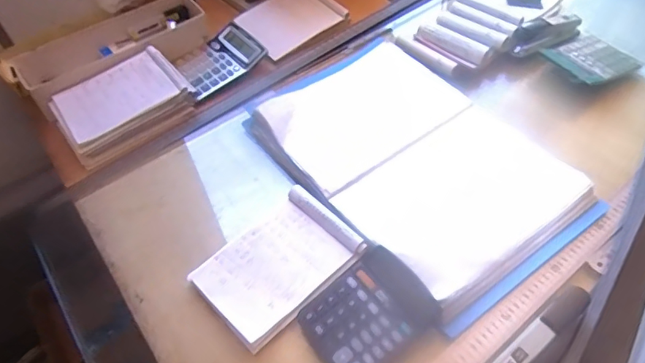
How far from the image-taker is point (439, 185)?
711mm

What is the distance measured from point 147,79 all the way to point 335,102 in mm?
348

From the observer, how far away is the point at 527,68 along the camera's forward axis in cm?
92.5

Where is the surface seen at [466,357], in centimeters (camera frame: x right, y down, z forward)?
(16.8, 20.6, 56.4)

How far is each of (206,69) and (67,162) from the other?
1.004 feet

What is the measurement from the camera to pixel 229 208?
725 millimetres

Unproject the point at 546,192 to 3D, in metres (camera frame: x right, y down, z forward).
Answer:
(0.320, 0.015, 0.690)

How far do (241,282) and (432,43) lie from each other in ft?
1.866

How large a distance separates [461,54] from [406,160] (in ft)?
0.924

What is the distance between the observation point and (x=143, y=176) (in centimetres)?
79.1

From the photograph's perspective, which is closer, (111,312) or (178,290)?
(178,290)

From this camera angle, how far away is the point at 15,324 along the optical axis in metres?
1.327

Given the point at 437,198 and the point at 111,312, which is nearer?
the point at 437,198

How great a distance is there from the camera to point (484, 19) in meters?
0.911

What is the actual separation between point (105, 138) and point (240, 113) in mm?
231

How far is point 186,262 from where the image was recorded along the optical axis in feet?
2.224

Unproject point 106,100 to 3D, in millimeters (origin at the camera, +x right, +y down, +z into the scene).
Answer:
(-376, -142, 842)

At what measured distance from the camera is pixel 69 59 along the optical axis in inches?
39.08

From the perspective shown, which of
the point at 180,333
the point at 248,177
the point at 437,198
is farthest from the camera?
the point at 248,177

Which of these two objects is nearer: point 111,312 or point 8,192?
point 8,192

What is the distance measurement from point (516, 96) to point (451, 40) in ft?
0.560

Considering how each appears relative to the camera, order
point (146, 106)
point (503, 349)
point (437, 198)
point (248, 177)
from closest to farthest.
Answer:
point (503, 349) → point (437, 198) → point (248, 177) → point (146, 106)

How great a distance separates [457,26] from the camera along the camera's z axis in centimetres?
92.3
